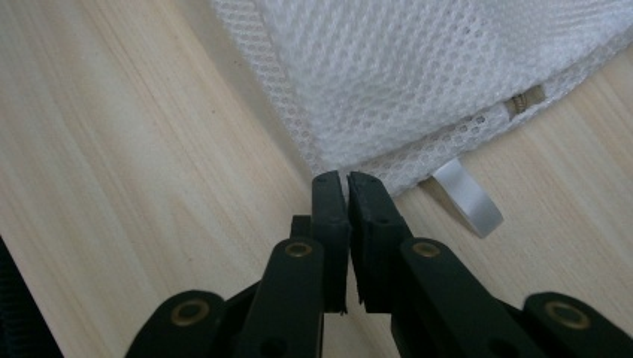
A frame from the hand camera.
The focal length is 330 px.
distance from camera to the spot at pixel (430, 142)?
10.7 cm.
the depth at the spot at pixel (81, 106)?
13.1 cm.
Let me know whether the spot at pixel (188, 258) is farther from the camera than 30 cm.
No.
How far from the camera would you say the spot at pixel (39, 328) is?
12.4 cm.
